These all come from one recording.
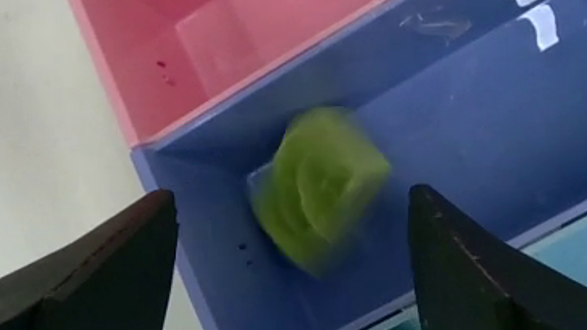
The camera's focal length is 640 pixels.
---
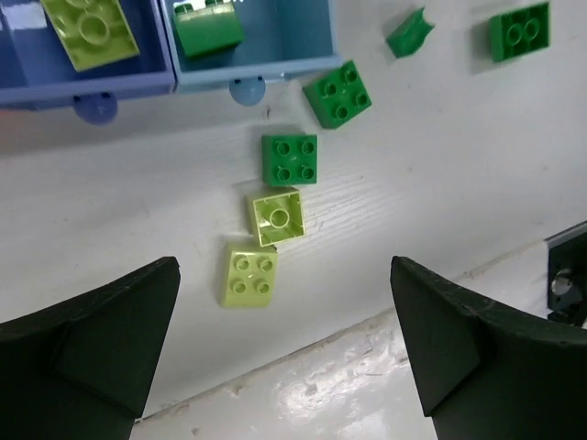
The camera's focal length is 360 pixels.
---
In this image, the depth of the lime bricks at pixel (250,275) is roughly 23.7 cm.
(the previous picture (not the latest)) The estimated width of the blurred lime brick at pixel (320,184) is 3.7 cm.
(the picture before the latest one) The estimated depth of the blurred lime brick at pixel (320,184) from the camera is 20.7 cm.
